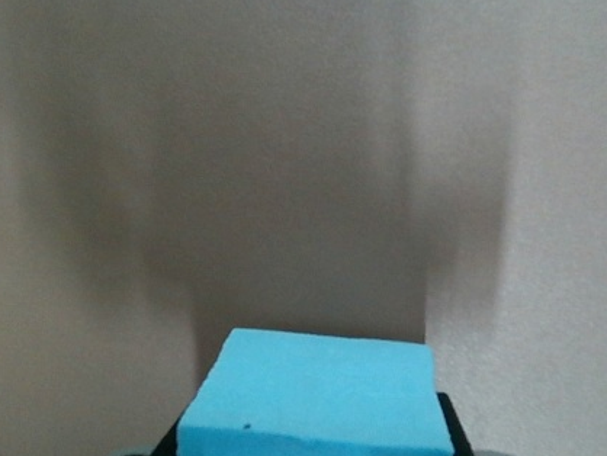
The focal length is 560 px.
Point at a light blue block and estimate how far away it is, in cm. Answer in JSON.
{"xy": [314, 443], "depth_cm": 11.7}
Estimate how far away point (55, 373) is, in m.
0.183
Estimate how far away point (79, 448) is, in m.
0.188
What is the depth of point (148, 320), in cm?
17.8
